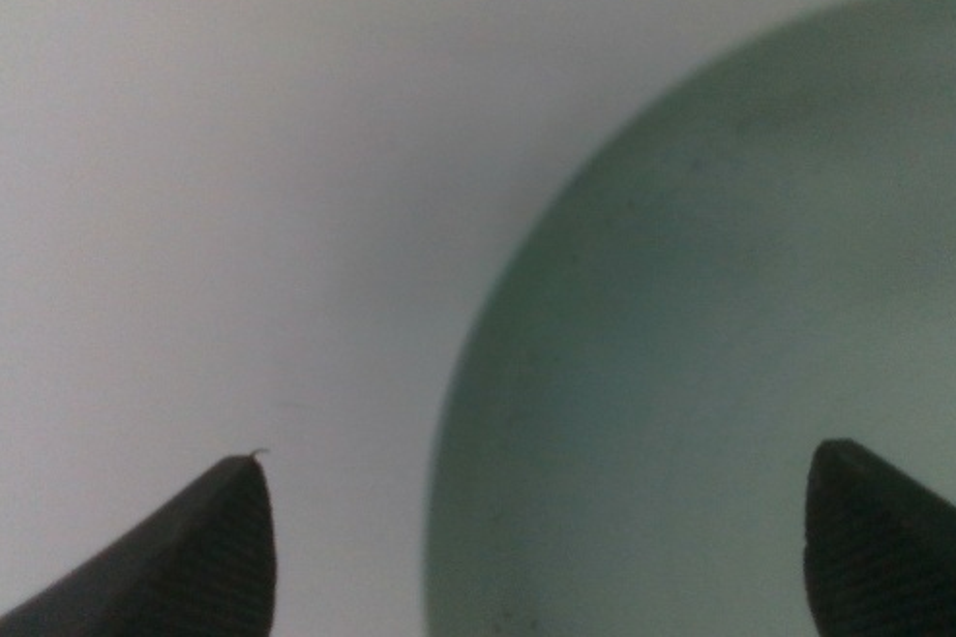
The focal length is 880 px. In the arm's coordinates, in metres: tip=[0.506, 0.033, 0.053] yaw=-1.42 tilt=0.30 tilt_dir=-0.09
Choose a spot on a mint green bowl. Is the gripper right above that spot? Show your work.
Mint green bowl: at (823, 266)
Going straight down, the gripper lands at: (514, 433)
Error right in the picture: about 0.058 m
Error up in the picture: about 0.031 m
Picture right, in the arm's axes = (cos(yaw), sin(yaw)) = (cos(-1.42), sin(-1.42)) = (0.150, -0.989)
Picture up, in the arm's axes = (-sin(yaw), cos(yaw)) = (0.989, 0.150)
Move = error right * picture right + error up * picture up = 0.058 * (0.150, -0.989) + 0.031 * (0.989, 0.150) = (0.039, -0.053) m
Target = tip + move = (0.506, 0.033) + (0.039, -0.053) = (0.545, -0.020) m
Distance to move = sqrt(0.039^2 + (-0.053)^2) = 0.066 m
Lined up (within 0.02 m)? 0.066 >= 0.02, so no
